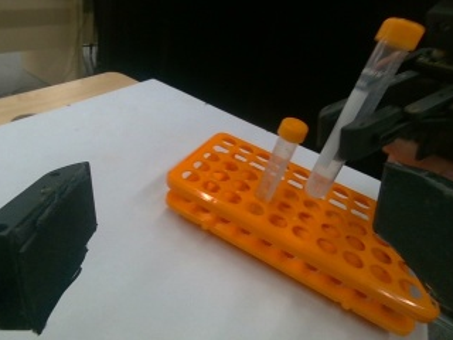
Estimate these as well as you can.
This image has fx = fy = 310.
Query: After img = np.flipud(img), which side of the orange-capped tube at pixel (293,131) is the orange cap at pixel (401,31) on, left or right?
Result: Right
Query: One person says the orange cap at pixel (401,31) is left of the orange-capped tube in the camera view; another says right. Which word did the mistaken person use: left or right?
Result: Left
